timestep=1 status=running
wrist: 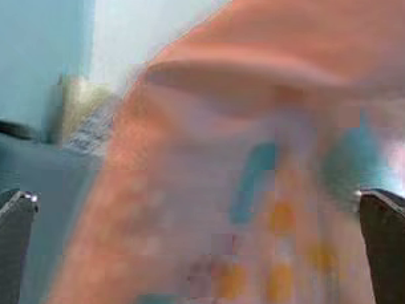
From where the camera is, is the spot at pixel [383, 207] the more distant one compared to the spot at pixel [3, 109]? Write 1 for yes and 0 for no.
0
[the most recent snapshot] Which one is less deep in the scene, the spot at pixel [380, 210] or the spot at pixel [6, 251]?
the spot at pixel [6, 251]
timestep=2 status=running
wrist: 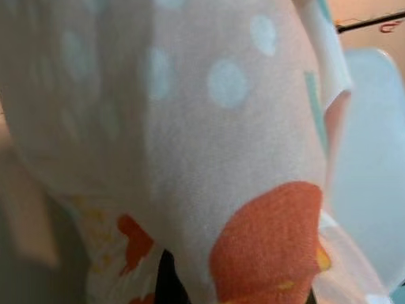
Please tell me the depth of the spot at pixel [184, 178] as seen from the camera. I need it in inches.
2.5 inches
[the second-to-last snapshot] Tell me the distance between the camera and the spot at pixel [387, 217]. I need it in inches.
4.2 inches
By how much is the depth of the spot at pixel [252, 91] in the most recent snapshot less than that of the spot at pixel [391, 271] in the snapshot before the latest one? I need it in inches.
1.6 inches
